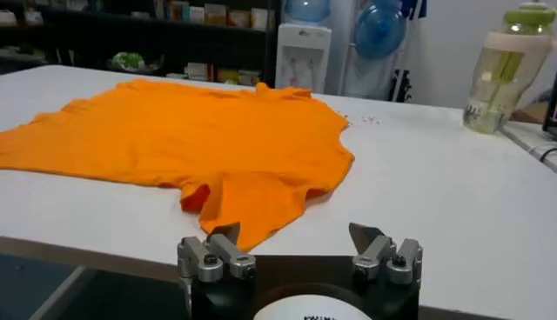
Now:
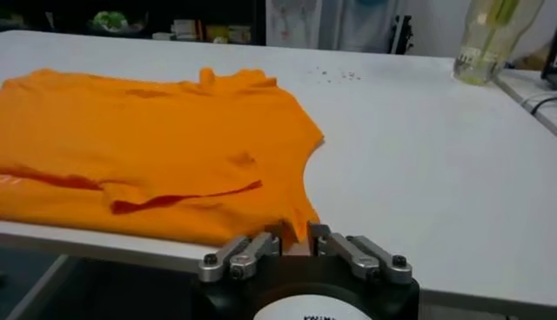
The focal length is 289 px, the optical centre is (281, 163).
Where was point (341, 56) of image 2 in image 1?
[358, 102]
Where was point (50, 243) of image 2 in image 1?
[111, 259]
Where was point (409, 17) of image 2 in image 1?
[407, 72]
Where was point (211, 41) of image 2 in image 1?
[223, 82]
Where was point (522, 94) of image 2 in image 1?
[528, 143]
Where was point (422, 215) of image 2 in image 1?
[460, 247]
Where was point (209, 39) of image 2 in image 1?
[220, 81]
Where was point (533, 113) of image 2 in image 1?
[542, 160]
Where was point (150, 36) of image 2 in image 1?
[164, 76]
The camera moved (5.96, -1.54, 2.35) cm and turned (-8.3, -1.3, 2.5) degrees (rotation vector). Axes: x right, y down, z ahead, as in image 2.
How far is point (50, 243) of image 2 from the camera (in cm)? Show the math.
In image 1: (111, 259)
Lens distortion: small
Corrected for the turn = (111, 259) rotated by (8.3, 1.3, -2.5) degrees = (129, 220)
Shift in x = 129 − 50 = 79 px
Pixels from centre = 129 − 281 = -152 px
Depth = (focal length × move right − pixels from centre × move ahead) ÷ shift = (289 × 5.96 − (-152) × 2.35) ÷ 79 = (1722.44 − (-357.2)) ÷ 79 = 2079.64 ÷ 79 = 26.3 cm
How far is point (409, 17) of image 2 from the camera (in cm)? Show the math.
In image 1: (407, 72)
Lens distortion: small
Corrected for the turn = (407, 72) rotated by (8.3, 1.3, -2.5) degrees = (418, 16)
Shift in x = 418 − 409 = 9 px, too small to triangulate
Depth ≈ 165.8 cm
